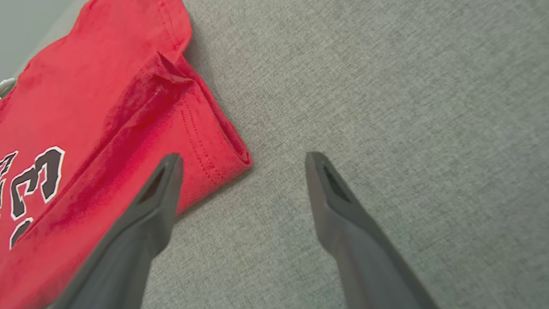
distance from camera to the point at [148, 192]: 9 cm
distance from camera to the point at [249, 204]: 15 cm
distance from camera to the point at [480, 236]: 12 cm
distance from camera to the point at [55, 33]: 34 cm
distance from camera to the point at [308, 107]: 15 cm
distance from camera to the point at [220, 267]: 15 cm
